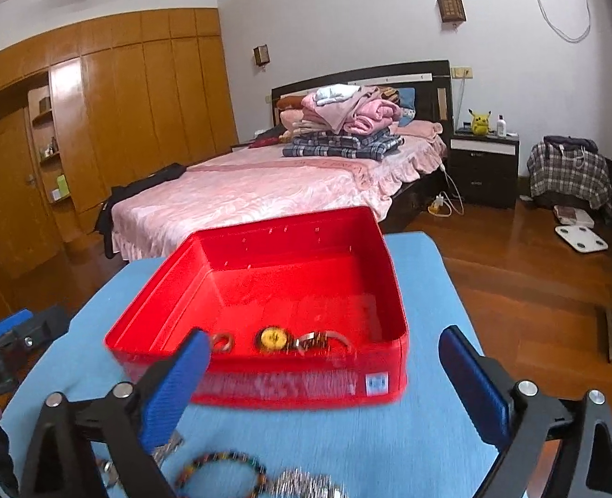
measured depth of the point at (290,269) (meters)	0.38
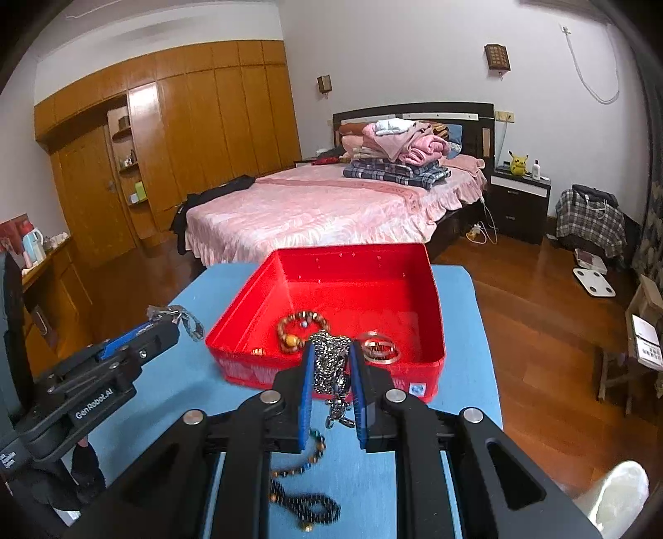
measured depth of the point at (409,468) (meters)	0.04
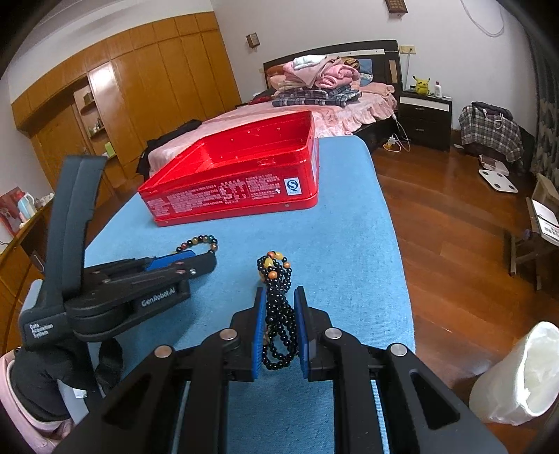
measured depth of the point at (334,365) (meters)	0.06
